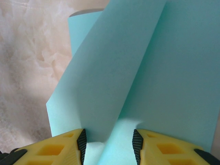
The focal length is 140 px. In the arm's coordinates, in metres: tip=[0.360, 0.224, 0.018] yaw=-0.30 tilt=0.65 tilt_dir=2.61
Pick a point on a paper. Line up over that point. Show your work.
Paper: pixel (136, 68)
Where the gripper would land: (110, 134)
Offset right in the image ≈ 0.015 m
Offset up in the image ≈ 0.047 m
Image right, in the arm's axes = (cos(yaw), sin(yaw)) = (cos(-0.30), sin(-0.30)) = (0.955, -0.296)
Image up, in the arm's axes = (-sin(yaw), cos(yaw)) = (0.296, 0.955)
Move = offset right * image right + offset up * image up = 0.015 * (0.955, -0.296) + 0.047 * (0.296, 0.955) = (0.028, 0.040) m
Goal = tip + move = (0.360, 0.224) + (0.028, 0.040) = (0.388, 0.264) m
Length of the move = sqrt(0.028^2 + 0.040^2) = 0.049 m
Already lined up (within 0.02 m)? 0.049 >= 0.02, so no
